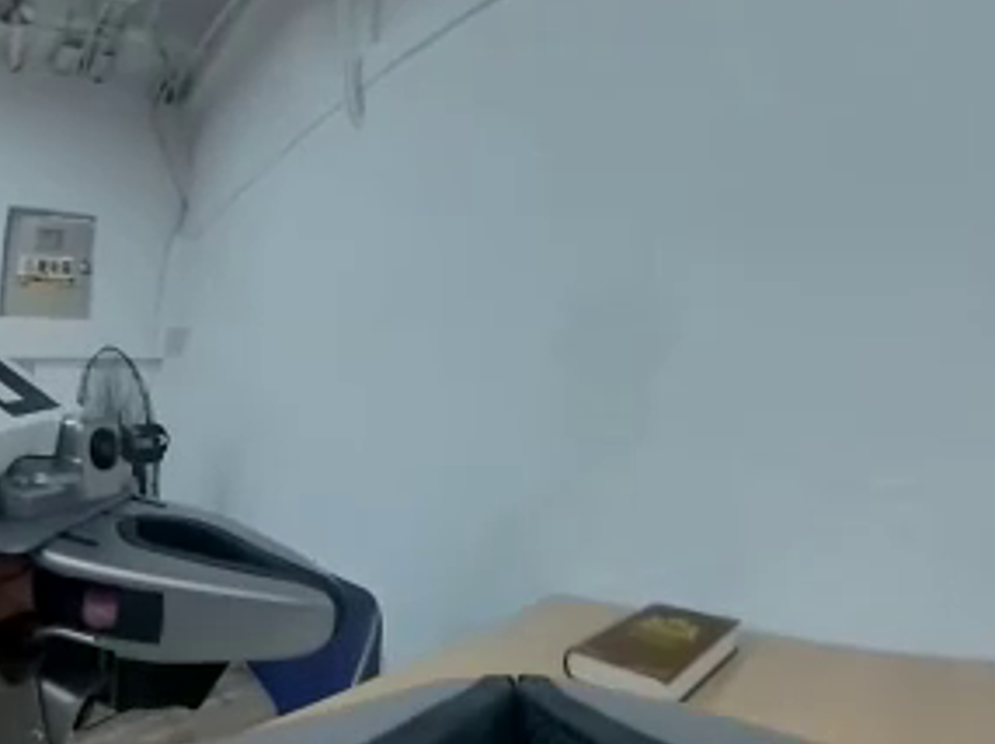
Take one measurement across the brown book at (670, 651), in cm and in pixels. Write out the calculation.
Actual size ≈ 17.9 cm
Endpoints: (589, 638), (720, 660)
Size in pixels = √((720 − 589)² + (660 − 638)²) = 133 px
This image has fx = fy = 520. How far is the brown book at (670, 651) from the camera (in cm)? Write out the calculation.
Distance = focal length × actual size / size in pixels = 520 × 17.9 / 133 = 70.0 cm
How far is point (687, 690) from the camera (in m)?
0.60
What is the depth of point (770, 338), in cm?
76.7
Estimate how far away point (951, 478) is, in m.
0.61
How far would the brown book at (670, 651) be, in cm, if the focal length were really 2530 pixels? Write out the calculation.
Distance = focal length × actual size / size in pixels = 2530 × 17.9 / 133 = 340.5 cm
